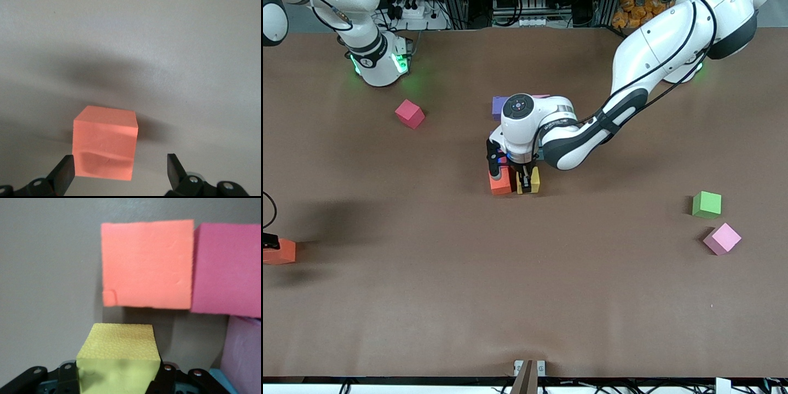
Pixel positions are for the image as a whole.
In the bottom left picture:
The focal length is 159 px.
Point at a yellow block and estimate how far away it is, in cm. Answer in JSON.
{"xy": [118, 355], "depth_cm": 11.4}
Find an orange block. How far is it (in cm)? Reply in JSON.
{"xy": [146, 263], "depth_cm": 10.8}
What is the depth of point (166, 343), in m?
0.176
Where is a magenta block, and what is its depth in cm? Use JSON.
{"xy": [228, 271], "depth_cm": 10.2}
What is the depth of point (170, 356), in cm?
17.7
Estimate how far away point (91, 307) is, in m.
0.180
